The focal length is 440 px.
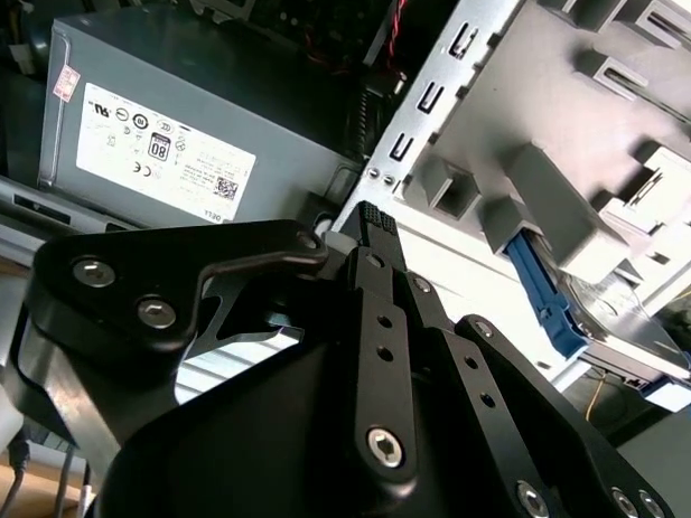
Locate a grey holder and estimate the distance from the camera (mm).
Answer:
(567, 215), 259 mm

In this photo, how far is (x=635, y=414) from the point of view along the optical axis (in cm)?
174.1

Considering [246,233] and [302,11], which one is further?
[302,11]

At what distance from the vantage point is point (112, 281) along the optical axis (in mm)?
74

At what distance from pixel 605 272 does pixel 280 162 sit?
184mm

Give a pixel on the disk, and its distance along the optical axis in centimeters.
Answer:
(623, 332), 27.4 centimeters

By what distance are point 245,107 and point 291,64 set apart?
0.112 m

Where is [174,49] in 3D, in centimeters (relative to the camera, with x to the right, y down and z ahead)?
(-8.1, -9.9, 20.7)

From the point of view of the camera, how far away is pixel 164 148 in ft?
0.656

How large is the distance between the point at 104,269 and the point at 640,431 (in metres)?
2.182

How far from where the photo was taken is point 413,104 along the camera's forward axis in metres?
0.170

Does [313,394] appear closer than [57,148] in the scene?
Yes

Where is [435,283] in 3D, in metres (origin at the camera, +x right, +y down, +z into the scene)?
(0.087, 0.024, 0.430)

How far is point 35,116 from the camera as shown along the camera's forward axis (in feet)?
0.948

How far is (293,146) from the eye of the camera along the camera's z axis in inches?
7.76

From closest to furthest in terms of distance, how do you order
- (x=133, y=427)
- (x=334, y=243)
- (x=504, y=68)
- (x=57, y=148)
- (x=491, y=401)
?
(x=133, y=427) → (x=491, y=401) → (x=334, y=243) → (x=57, y=148) → (x=504, y=68)

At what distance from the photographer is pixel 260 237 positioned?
4.16 inches

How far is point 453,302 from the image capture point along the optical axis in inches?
17.38

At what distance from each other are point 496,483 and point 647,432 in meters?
2.141
